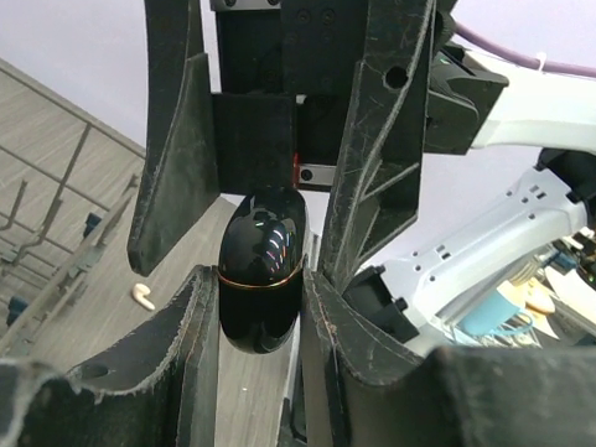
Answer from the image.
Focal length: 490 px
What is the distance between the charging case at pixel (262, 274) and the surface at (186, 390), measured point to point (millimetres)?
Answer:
53 mm.
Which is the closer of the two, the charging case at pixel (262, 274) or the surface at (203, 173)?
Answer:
The charging case at pixel (262, 274).
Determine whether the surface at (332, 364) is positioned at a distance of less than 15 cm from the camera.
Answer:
Yes.
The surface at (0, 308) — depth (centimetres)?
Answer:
39.8 cm.
